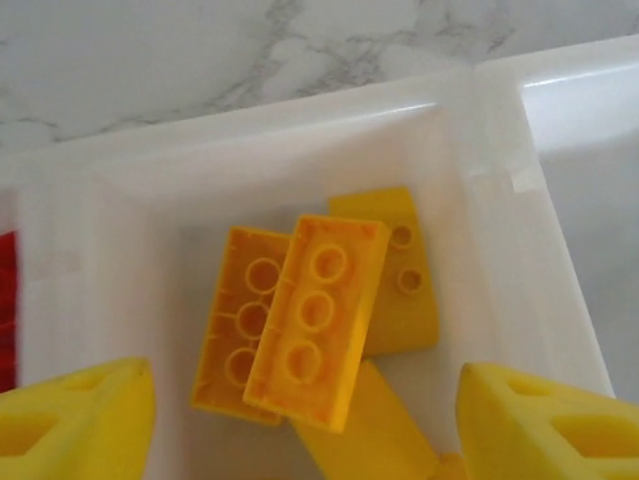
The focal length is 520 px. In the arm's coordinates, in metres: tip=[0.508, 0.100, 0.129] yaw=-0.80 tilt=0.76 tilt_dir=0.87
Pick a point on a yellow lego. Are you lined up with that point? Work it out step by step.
Yellow lego: pixel (307, 360)
Going straight down, the gripper lands at: (326, 377)
Error right in the picture ≈ -0.006 m
Error up in the picture ≈ 0.004 m
Picture right, in the arm's axes = (cos(yaw), sin(yaw)) = (cos(-0.80), sin(-0.80)) = (0.697, -0.717)
Picture up, in the arm's axes = (-sin(yaw), cos(yaw)) = (0.717, 0.697)
Move = error right × picture right + error up × picture up = -0.006 × (0.697, -0.717) + 0.004 × (0.717, 0.697) = (-0.001, 0.007) m
New position = tip + move = (0.508, 0.100) + (-0.001, 0.007) = (0.507, 0.107) m
Length of the move = √((-0.001)² + 0.007²) = 0.007 m
Lined up (within 0.02 m)? 0.007 < 0.02, so yes
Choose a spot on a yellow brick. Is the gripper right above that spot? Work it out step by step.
Yellow brick: pixel (380, 459)
Going straight down, the gripper lands at: (326, 377)
Error right in the picture ≈ 0.015 m
Error up in the picture ≈ -0.025 m
Picture right, in the arm's axes = (cos(yaw), sin(yaw)) = (cos(-0.80), sin(-0.80)) = (0.697, -0.717)
Picture up, in the arm's axes = (-sin(yaw), cos(yaw)) = (0.717, 0.697)
Move = error right × picture right + error up × picture up = 0.015 × (0.697, -0.717) + (-0.025) × (0.717, 0.697) = (-0.007, -0.028) m
New position = tip + move = (0.508, 0.100) + (-0.007, -0.028) = (0.501, 0.072) m
Length of the move = √((-0.007)² + (-0.028)²) = 0.029 m
Lined up (within 0.02 m)? 0.029 ≥ 0.02, so no
